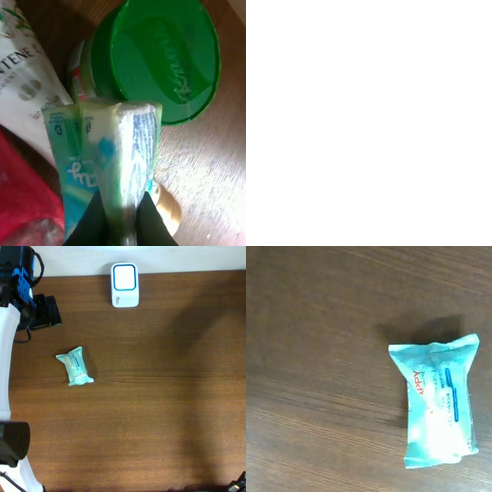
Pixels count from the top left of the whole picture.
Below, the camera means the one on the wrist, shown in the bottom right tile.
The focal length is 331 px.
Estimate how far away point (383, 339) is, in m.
0.34
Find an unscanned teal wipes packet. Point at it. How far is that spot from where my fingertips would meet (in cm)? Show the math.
Where the fingertips would meet: at (367, 474), depth: about 9.5 cm
Unscanned teal wipes packet: at (440, 400), depth: about 30.8 cm
Ahead = object depth - fingertip depth = 30.8 - 9.5 = 21.3 cm
Right of the fingertips: about 6.6 cm
Down from the fingertips: about 0.6 cm
Total distance = sqrt(ahead^2 + right^2 + down^2) = sqrt(21.3^2 + 6.6^2 + 0.6^2) = 22.3 cm
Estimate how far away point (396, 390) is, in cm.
34.6
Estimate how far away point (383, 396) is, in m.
0.35
